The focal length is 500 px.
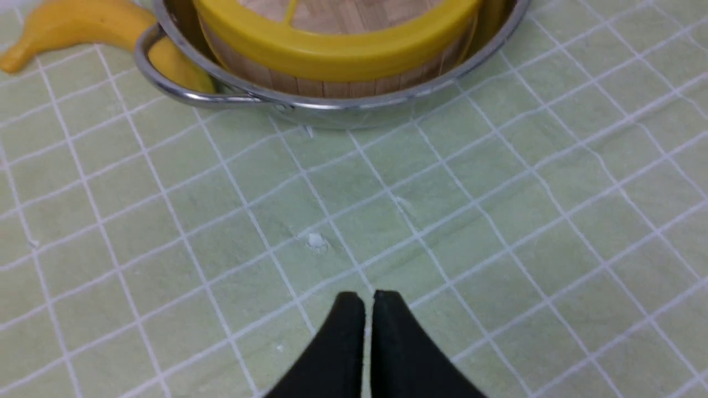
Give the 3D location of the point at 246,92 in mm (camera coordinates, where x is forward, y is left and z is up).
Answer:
(329, 72, 74)

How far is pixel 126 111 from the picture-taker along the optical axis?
40.5cm

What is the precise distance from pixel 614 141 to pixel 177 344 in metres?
0.348

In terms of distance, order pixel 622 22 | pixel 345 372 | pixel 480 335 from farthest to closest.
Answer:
pixel 622 22
pixel 480 335
pixel 345 372

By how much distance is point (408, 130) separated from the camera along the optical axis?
39.4 cm

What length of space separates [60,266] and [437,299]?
0.262m

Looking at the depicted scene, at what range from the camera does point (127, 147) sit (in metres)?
0.391

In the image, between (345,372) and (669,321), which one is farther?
(669,321)

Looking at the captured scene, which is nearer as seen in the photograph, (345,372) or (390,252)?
(345,372)

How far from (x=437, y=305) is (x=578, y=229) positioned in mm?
116

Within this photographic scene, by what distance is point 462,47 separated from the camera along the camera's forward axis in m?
0.355

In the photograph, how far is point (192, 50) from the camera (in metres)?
0.334

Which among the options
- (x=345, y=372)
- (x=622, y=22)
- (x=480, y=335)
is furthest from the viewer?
(x=622, y=22)

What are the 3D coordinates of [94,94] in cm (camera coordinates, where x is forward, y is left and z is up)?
(41.3, 21.5, 9.1)

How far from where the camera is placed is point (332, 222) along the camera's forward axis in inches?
14.23

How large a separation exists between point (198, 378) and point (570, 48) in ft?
1.267

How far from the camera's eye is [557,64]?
417 mm

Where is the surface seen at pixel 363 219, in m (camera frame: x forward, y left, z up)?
(0.362, -0.006, -0.010)

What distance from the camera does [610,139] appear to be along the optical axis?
0.386 m

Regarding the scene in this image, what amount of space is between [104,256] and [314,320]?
0.512ft

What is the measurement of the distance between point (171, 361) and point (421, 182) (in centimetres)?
21.1

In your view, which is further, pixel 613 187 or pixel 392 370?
pixel 613 187

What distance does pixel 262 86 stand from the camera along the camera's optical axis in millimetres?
352
